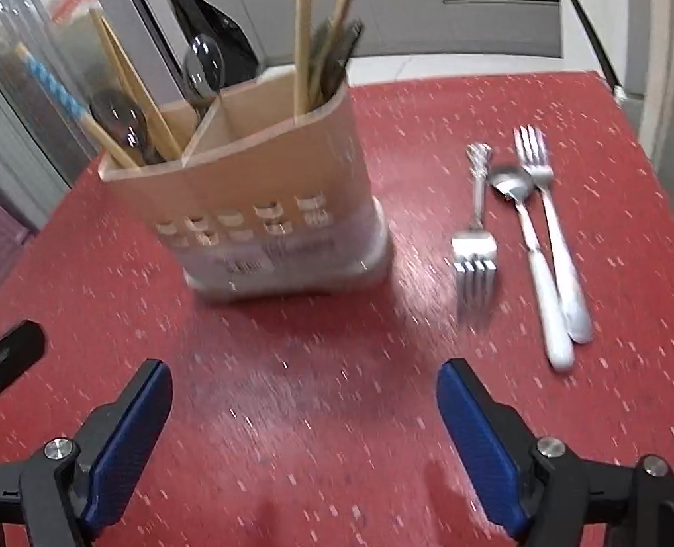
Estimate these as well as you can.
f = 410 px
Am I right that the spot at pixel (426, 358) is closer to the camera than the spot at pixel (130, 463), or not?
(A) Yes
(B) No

B

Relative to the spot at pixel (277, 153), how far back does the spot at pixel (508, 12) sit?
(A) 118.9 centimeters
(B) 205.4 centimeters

A

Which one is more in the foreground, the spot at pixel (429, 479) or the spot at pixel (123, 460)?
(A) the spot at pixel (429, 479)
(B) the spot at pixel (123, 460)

B

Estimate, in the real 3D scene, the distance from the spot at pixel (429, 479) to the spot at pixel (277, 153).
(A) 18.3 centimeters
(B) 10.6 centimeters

A

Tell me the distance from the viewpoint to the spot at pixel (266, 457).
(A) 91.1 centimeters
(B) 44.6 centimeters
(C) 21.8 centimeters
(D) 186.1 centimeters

C

